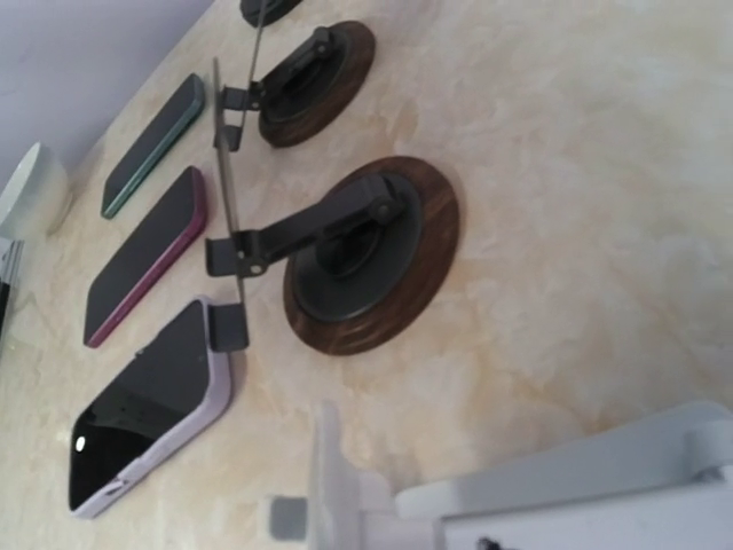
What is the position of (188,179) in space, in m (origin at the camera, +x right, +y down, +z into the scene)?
(-0.120, -0.067, 0.395)

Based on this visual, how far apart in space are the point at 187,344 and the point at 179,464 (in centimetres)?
6.2

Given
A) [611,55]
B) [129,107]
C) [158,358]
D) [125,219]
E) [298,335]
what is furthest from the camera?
[129,107]

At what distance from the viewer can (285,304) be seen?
0.267m

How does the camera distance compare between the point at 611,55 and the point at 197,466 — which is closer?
the point at 611,55

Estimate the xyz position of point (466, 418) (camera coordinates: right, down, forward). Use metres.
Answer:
(0.035, 0.047, 0.187)

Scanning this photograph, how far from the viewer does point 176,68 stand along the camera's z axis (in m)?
0.584

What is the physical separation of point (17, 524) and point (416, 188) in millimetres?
391

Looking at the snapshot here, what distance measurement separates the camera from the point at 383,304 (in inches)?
8.77

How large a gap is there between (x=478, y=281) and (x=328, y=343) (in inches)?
2.67

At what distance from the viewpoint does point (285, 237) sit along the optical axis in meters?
0.235

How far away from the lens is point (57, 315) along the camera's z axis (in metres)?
0.503

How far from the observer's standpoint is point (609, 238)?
0.180m

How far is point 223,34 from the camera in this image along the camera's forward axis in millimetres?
532

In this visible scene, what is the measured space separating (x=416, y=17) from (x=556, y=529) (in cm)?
28.5

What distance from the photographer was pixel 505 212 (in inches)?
8.41

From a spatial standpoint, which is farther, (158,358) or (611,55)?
(158,358)

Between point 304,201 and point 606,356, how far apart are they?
0.609 feet

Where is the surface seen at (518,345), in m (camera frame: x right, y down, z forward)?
(0.051, 0.023, 0.186)

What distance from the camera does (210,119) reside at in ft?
1.474

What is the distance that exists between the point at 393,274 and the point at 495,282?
0.040 m

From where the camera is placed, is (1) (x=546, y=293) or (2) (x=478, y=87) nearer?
(1) (x=546, y=293)

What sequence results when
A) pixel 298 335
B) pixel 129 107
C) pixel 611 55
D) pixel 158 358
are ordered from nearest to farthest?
pixel 611 55
pixel 298 335
pixel 158 358
pixel 129 107
